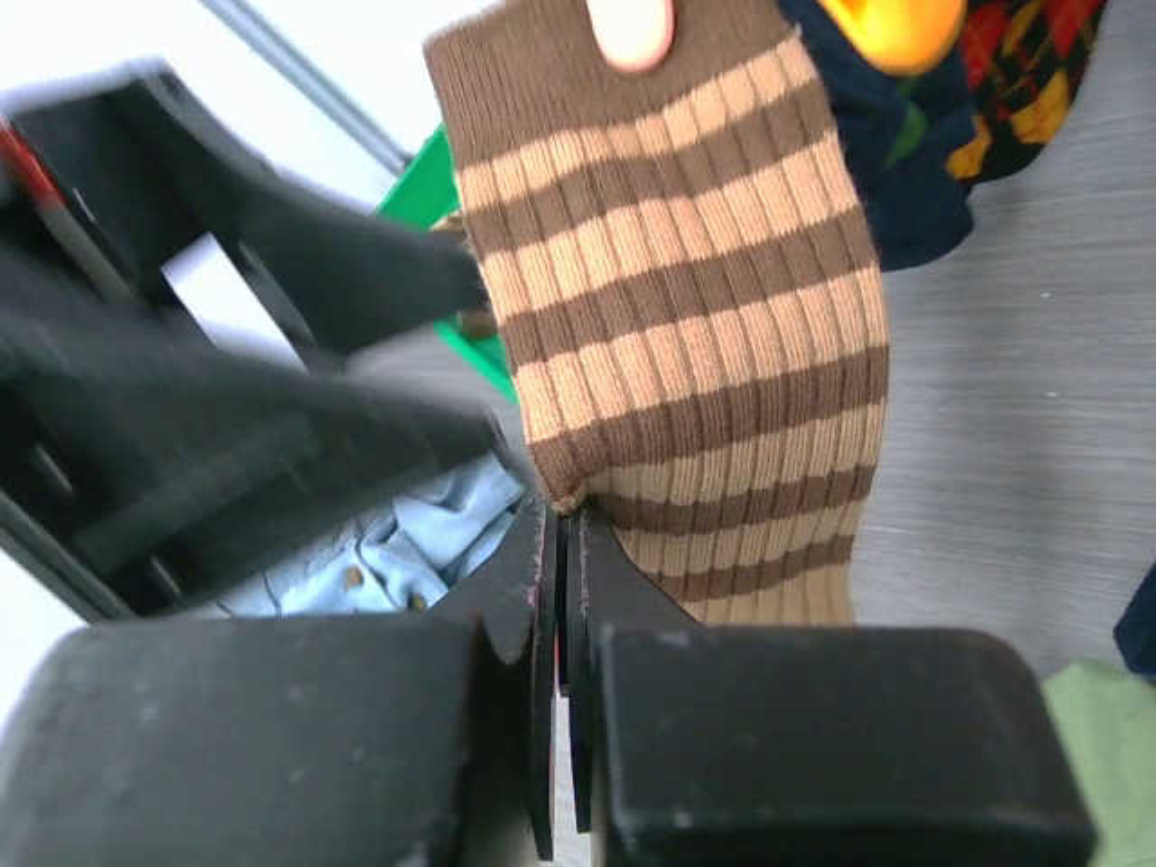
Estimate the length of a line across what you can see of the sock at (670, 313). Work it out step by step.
Real size ≈ 6.8 cm
Opposite edges: (510, 359), (875, 255)
Size in pixels = √((875 − 510)² + (359 − 255)²) = 380 px
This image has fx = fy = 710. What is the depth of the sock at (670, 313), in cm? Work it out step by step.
Distance from the camera = focal length × real size ÷ size in pixels = 710 × 6.8 ÷ 380 = 12.7 cm
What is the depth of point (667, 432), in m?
0.13
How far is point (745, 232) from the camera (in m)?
0.13
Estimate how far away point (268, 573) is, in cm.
15.1
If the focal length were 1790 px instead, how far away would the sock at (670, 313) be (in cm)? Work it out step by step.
Distance from the camera = focal length × real size ÷ size in pixels = 1790 × 6.8 ÷ 380 = 32.0 cm
